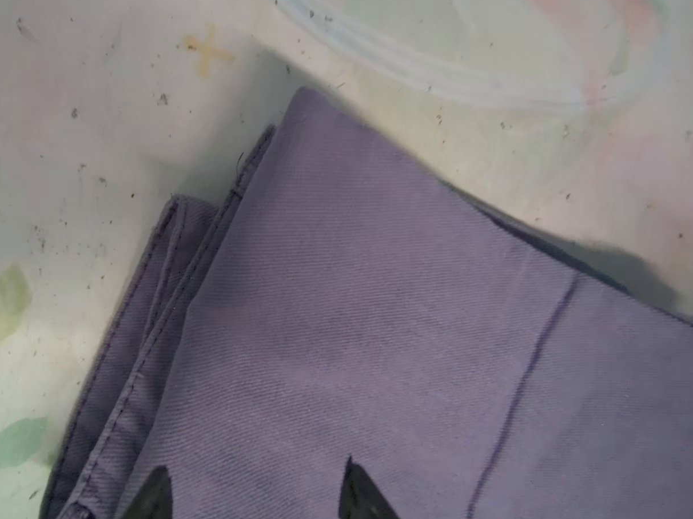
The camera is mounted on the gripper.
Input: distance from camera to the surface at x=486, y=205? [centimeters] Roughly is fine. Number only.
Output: 24
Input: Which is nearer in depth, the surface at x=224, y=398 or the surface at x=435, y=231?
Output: surface at x=224, y=398
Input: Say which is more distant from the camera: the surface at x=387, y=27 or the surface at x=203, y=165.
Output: surface at x=387, y=27
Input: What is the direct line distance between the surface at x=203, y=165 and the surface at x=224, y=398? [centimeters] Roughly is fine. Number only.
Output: 9
